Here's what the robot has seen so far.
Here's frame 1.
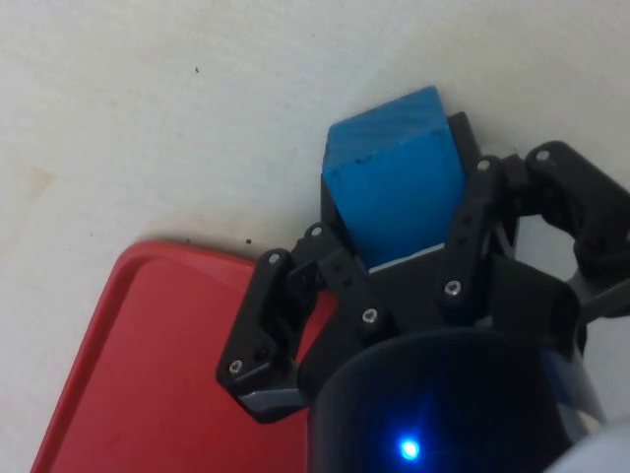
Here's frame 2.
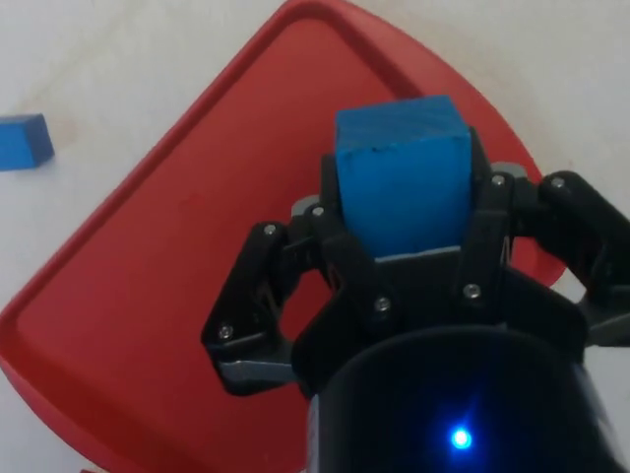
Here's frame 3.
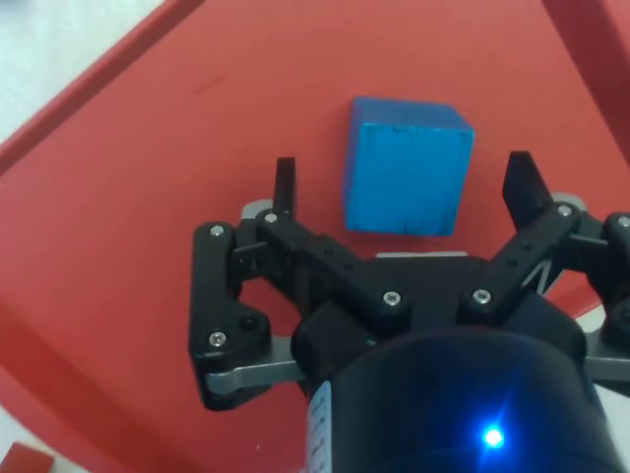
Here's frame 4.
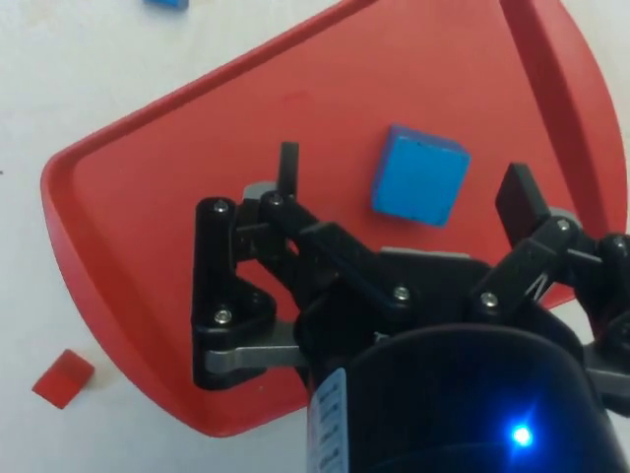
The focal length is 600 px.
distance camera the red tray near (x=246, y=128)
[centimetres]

41.8 cm

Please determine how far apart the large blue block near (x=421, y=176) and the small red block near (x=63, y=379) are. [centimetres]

31.4 cm

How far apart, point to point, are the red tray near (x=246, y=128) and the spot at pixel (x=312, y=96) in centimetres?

5.0 cm

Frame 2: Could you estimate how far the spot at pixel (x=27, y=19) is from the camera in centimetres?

35.3 cm

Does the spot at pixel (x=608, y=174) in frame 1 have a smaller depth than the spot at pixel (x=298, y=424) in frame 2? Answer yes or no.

Yes

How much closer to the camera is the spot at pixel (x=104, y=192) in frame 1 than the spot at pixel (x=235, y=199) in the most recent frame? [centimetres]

13.9 cm

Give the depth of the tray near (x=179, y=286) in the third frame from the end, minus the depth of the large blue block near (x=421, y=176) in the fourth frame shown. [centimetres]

5.6 cm

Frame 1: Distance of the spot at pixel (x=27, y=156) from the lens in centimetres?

29.0 cm

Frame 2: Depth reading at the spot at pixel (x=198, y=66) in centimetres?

36.4 cm

